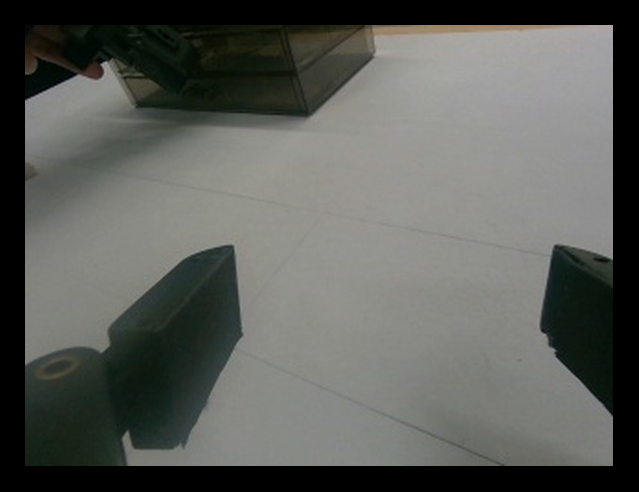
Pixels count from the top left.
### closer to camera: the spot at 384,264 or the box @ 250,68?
the spot at 384,264

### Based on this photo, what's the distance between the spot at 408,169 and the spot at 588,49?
roughly 20.7cm

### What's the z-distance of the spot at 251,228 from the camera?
roughly 23.8cm

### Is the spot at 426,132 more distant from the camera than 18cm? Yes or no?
yes

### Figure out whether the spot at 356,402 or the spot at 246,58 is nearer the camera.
the spot at 356,402

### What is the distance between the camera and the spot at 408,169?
roughly 24.4cm

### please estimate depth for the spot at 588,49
roughly 30.4cm

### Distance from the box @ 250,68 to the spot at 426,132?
roughly 15.6cm

